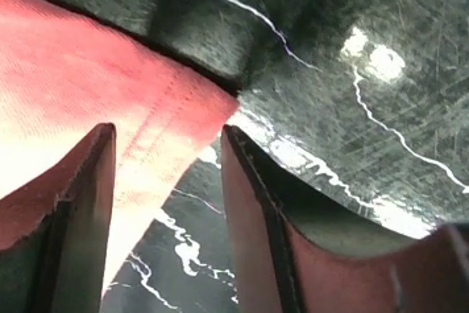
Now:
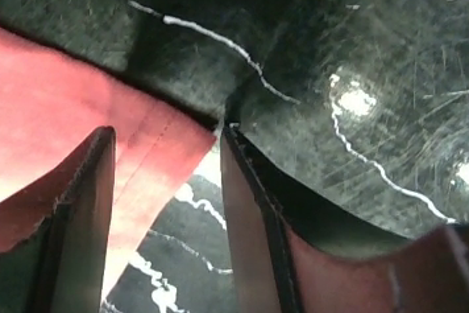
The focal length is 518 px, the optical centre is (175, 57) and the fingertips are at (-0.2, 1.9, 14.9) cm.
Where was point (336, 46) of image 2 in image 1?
[360, 17]
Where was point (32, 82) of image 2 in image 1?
[62, 47]
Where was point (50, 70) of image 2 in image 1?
[80, 36]
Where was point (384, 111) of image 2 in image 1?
[406, 81]
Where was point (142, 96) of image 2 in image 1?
[168, 62]
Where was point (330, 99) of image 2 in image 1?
[352, 68]
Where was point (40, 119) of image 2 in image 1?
[70, 82]
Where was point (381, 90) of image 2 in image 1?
[404, 60]
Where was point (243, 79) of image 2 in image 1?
[266, 48]
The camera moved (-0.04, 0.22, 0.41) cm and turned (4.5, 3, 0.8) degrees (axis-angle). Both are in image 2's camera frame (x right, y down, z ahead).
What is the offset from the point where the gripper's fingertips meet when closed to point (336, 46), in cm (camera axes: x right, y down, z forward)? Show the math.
Same point in image 1: (360, 17)
Lens distortion: small, but the parallax is too slight for a reliable depth
Depth ≈ 13.4 cm
Right of the camera = (x - centre x) · depth / focal length = (336 - 175) · 13.4 / 518 = 4.2 cm
Down from the camera = (y - centre y) · depth / focal length = (46 - 57) · 13.4 / 518 = -0.3 cm
Offset = (right, down, depth) - fingertips = (4.2, -0.3, 13.4) - (-0.2, 1.9, 14.9) = (4.4, -2.2, -1.5) cm
Would the fingertips close on that exact spot? no
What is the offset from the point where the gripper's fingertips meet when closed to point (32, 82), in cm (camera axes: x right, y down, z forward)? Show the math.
Same point in image 1: (62, 47)
Lens distortion: small
Corrected for the turn = (62, 47) rotated by (-4.5, -3, -0.8) degrees = (33, 90)
Shift in y = 90 - 82 = 8 px, too small to triangulate
Depth ≈ 15.5 cm
Right of the camera = (x - centre x) · depth / focal length = (32 - 175) · 15.5 / 518 = -4.3 cm
Down from the camera = (y - centre y) · depth / focal length = (82 - 57) · 15.5 / 518 = 0.7 cm
Offset = (right, down, depth) - fingertips = (-4.3, 0.7, 15.5) - (-0.2, 1.9, 14.9) = (-4.1, -1.2, 0.6) cm
Would the fingertips close on that exact spot? maybe
